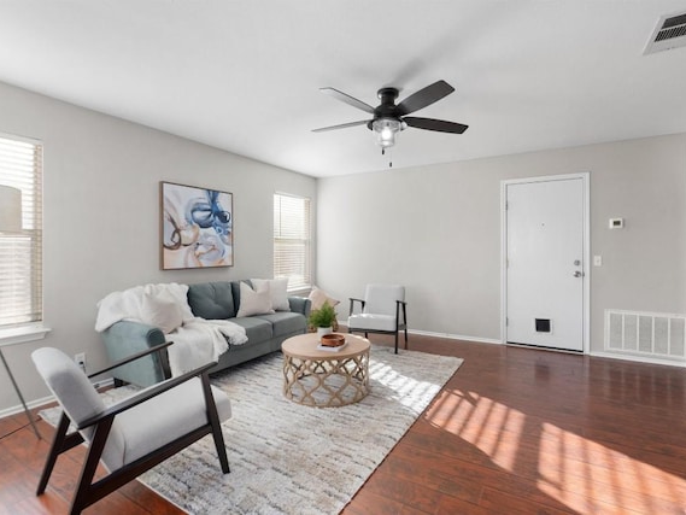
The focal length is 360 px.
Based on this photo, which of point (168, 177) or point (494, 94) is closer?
point (494, 94)

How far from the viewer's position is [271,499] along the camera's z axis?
186 centimetres

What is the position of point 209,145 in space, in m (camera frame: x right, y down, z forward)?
(-1.63, -1.37, 4.40)

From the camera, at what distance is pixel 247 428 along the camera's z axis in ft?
8.48

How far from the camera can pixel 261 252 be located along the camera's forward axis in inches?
205

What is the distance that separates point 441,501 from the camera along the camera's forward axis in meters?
1.85

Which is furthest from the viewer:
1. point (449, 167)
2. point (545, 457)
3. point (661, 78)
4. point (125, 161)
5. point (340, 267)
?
point (340, 267)

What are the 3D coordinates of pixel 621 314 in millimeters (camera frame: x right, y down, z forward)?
(3258, 663, 4206)

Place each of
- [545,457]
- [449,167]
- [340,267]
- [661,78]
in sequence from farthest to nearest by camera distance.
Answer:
1. [340,267]
2. [449,167]
3. [661,78]
4. [545,457]

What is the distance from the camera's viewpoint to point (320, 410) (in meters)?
2.88

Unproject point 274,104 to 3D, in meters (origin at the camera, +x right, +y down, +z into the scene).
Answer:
(-0.60, -1.34, 3.15)

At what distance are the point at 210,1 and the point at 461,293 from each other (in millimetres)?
4427

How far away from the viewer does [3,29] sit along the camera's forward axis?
2.11 m

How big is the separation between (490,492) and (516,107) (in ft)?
9.89

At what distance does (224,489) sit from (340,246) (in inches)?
175

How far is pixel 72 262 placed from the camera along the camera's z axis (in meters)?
3.17

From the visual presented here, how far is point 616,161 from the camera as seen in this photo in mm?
4218

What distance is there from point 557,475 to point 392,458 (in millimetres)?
938

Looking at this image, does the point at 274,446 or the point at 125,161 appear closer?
the point at 274,446

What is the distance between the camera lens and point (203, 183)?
4346 millimetres

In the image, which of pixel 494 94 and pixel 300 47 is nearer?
pixel 300 47

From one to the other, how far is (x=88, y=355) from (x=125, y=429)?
1.97 meters

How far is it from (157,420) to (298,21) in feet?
7.49
